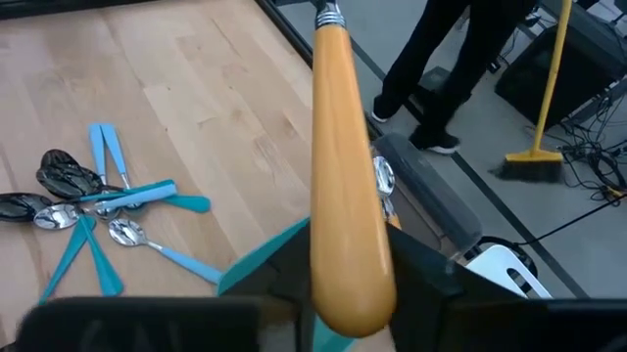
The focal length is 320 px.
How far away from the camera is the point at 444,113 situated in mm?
1657

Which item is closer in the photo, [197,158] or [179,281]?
[179,281]

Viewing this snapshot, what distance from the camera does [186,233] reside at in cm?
41.5

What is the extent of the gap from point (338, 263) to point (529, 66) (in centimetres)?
254.7

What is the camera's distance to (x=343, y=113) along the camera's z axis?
0.340ft

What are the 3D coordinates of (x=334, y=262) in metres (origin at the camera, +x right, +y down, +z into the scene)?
(0.005, 0.020, 0.076)

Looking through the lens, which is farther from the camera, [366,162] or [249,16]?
[249,16]

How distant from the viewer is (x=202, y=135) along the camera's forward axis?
1.622ft

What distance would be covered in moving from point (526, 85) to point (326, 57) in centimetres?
252.5

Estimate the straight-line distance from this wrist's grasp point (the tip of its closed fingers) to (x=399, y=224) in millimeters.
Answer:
398

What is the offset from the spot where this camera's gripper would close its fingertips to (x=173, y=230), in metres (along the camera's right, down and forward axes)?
(-0.194, 0.049, 0.304)

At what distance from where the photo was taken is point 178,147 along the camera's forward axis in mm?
475

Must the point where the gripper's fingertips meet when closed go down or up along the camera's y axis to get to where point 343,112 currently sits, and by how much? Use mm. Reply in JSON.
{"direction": "up", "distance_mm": 40}

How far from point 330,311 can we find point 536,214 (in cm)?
212.1

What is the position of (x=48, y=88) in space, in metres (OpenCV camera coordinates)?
(-0.396, -0.135, 0.468)

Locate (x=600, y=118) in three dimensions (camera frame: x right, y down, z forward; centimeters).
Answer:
(205.6, -43.4, 227.1)

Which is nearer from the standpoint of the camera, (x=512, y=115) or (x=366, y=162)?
(x=366, y=162)

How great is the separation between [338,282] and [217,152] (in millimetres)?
446

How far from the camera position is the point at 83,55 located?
51.3 cm

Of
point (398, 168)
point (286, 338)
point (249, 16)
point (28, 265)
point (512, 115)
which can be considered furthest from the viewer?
point (512, 115)

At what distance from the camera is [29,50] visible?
1.616ft

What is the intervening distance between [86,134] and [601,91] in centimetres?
245.7

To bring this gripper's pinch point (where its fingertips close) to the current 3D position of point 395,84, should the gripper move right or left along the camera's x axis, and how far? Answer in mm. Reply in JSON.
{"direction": "right", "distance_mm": 402}

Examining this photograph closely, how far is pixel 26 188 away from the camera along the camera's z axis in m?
0.393

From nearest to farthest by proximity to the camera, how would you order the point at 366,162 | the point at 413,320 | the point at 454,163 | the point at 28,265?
1. the point at 413,320
2. the point at 366,162
3. the point at 28,265
4. the point at 454,163

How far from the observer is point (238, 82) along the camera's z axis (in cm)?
56.7

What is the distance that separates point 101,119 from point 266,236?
0.300 meters
